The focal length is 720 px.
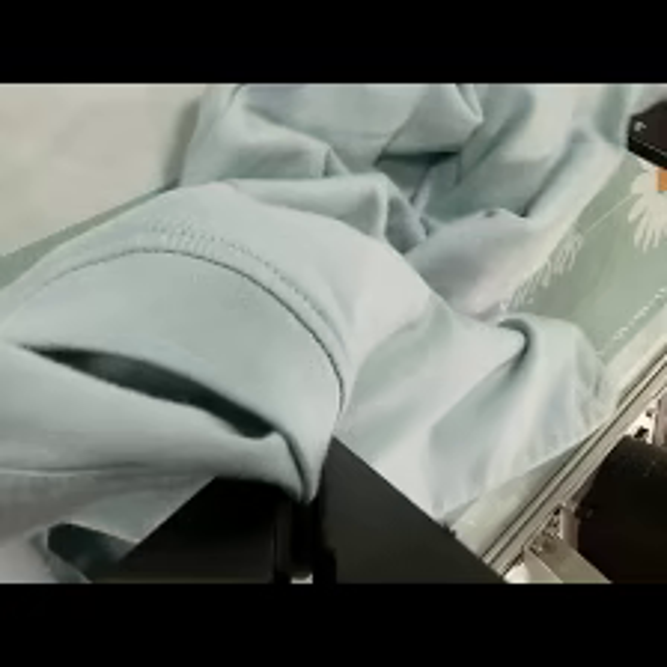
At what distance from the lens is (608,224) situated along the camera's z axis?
46.2cm

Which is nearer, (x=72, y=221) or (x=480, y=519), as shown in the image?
(x=72, y=221)

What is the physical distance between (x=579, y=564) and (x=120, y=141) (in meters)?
0.46

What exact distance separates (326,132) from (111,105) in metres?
0.08

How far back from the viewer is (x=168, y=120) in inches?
8.39

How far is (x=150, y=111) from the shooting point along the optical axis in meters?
0.21

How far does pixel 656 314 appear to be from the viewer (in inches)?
22.45

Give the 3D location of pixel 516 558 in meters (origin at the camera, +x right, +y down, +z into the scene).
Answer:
(0.148, 0.154, 0.514)

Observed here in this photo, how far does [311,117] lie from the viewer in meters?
0.25

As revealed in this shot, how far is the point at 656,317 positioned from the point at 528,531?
20.7cm

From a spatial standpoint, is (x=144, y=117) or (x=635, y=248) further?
(x=635, y=248)

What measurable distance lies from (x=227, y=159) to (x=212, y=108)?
0.052 feet

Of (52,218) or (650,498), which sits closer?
(52,218)

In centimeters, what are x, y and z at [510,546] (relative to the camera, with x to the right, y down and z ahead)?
(13.9, 14.0, 49.7)

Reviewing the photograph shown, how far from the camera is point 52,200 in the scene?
195 mm

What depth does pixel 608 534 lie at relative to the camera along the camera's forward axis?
531mm

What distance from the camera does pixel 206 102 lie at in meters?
0.22

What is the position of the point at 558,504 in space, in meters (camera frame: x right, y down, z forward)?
(0.183, 0.118, 0.530)

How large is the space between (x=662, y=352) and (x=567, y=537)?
0.608ft

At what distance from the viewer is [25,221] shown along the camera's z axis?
0.630 feet
